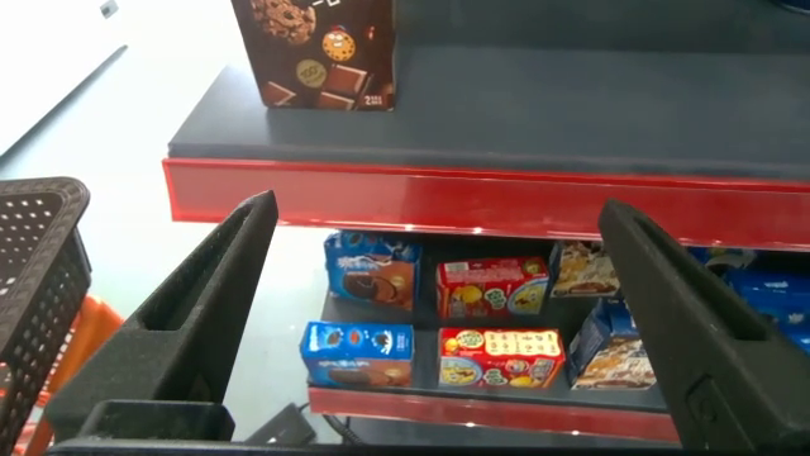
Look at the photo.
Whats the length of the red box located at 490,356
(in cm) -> Roughly 14.6 centimeters
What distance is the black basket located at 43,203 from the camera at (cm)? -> Roughly 31.1 centimeters
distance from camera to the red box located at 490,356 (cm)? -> Roughly 48.8 centimeters
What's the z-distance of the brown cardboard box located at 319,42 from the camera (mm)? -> Roughly 239 millimeters
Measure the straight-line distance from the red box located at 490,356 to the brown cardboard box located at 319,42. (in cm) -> Roughly 38.8 centimeters
